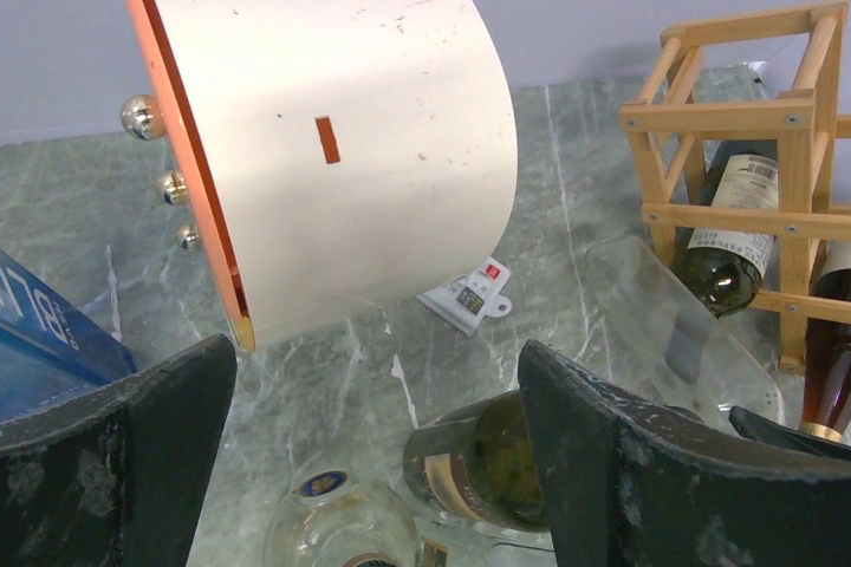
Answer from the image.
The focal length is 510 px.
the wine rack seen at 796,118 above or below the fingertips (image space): above
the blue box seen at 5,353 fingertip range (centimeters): 17
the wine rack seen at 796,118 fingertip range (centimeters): 36
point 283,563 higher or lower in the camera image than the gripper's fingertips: lower
